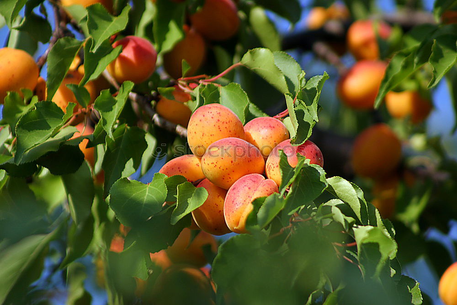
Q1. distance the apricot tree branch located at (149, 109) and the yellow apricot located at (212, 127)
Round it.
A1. 11 cm

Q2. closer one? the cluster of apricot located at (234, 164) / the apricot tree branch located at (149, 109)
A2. the cluster of apricot

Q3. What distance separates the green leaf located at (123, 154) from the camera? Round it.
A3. 56 cm

